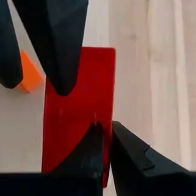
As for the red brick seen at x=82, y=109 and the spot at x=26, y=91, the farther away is the spot at x=26, y=91.
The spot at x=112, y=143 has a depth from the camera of 92 mm.
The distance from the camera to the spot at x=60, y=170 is 57 mm.
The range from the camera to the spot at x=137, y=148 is 73 mm.
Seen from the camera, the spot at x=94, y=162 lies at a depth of 62 mm.
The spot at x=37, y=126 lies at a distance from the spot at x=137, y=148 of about 151 mm.
